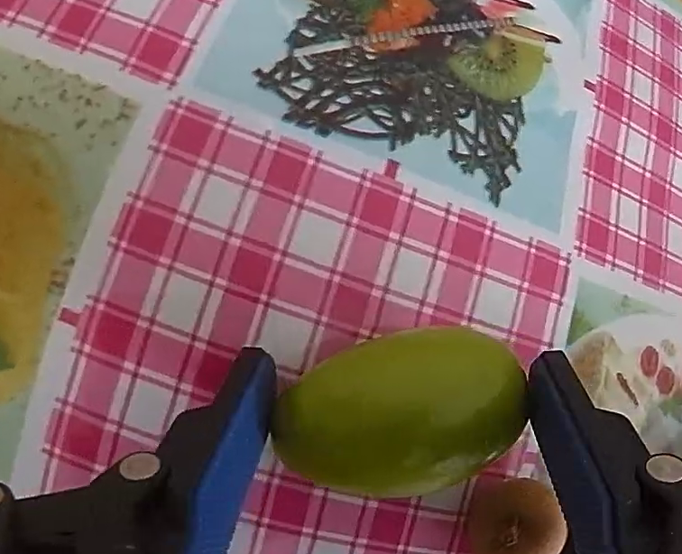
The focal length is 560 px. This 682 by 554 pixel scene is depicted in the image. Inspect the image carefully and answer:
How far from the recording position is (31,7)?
124 mm

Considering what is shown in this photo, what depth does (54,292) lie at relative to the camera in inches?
4.76

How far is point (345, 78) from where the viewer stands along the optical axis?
0.15 m

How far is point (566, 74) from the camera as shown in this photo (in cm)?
16.9

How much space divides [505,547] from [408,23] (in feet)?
0.49

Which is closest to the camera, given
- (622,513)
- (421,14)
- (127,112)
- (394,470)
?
(622,513)

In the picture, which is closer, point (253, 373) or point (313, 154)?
point (253, 373)

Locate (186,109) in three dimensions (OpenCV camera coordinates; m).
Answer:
(-0.041, -0.042, 0.135)

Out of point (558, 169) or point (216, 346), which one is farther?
point (558, 169)

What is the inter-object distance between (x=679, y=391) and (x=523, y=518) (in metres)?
0.09

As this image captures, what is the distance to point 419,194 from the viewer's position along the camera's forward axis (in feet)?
0.49

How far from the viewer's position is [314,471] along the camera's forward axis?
0.366 ft

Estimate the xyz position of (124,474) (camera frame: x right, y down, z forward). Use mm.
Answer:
(-34, 31, 77)

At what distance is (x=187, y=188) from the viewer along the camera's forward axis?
0.435 ft

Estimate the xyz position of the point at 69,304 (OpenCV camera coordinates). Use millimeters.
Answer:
(-65, 8, 122)

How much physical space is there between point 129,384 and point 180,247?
0.116ft

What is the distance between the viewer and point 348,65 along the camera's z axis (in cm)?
14.8

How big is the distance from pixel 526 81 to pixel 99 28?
0.13 metres

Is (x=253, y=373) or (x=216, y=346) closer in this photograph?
(x=253, y=373)

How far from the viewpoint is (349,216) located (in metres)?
0.14

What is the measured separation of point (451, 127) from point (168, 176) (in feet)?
0.27

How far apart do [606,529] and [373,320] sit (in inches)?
3.33

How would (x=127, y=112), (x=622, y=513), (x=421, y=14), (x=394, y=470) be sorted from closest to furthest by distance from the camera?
(x=622, y=513) < (x=394, y=470) < (x=127, y=112) < (x=421, y=14)
